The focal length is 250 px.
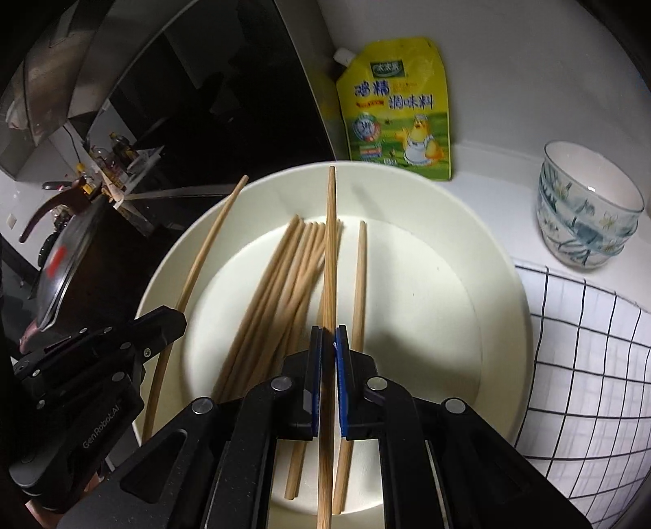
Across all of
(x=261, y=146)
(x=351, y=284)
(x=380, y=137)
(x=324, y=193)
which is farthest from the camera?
(x=261, y=146)

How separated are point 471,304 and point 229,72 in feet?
1.05

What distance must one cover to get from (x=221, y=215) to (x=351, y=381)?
0.517 feet

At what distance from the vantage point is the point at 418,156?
251mm

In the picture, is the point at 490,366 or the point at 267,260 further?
the point at 267,260

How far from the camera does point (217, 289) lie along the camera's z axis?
238 mm

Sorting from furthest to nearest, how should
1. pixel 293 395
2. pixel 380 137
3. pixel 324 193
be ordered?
pixel 380 137, pixel 324 193, pixel 293 395

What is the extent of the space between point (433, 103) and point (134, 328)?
32.1 centimetres

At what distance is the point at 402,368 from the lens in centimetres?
15.7

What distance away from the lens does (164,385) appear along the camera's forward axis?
0.575ft

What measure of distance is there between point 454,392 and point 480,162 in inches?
10.32

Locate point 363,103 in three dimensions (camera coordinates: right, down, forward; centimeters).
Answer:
(4.1, -19.7, 23.1)

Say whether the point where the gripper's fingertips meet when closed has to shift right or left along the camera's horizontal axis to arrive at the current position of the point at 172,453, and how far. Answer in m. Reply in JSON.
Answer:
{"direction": "left", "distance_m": 0.046}

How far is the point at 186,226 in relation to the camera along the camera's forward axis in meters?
0.37

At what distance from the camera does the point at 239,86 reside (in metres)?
0.20

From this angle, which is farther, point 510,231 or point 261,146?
point 261,146

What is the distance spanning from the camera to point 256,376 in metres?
0.17

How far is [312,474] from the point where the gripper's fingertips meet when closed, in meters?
0.10

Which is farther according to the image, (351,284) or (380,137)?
(380,137)

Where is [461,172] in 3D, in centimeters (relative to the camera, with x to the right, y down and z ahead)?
(17.1, -13.3, 26.5)

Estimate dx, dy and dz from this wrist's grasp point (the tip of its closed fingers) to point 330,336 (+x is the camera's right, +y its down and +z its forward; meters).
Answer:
(0.001, -0.007, -0.007)

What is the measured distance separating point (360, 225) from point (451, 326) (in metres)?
0.12

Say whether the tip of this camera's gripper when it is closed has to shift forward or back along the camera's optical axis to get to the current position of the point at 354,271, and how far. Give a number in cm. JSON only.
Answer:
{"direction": "forward", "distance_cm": 7.7}

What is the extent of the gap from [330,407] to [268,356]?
0.09 metres

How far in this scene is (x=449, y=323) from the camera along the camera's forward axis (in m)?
0.16

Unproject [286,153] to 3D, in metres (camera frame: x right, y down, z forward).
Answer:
(-0.049, -0.149, 0.271)

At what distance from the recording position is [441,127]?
0.22 metres
